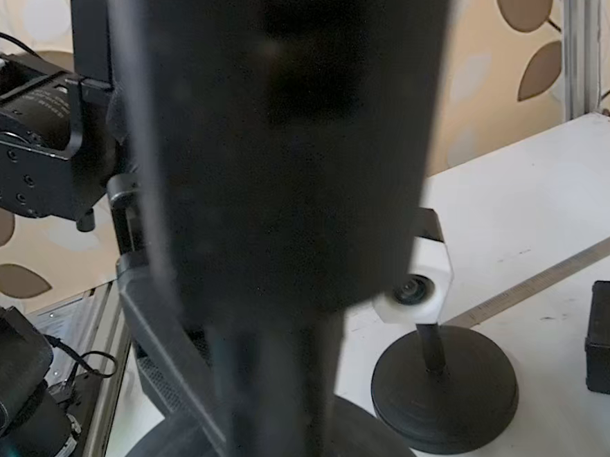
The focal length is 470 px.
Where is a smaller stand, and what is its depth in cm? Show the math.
Pixel: (443, 379)
Edges: (395, 341), (496, 436)
Apparent span = √((496 - 395)² + (436 - 341)²) = 139 px
Physical span ≈ 10.8 cm
Distance = focal length × physical span / apparent span = 470 × 10.8 / 139 = 36.5 cm
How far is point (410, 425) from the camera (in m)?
0.355
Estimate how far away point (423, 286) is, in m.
0.225
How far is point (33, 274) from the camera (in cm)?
73.5
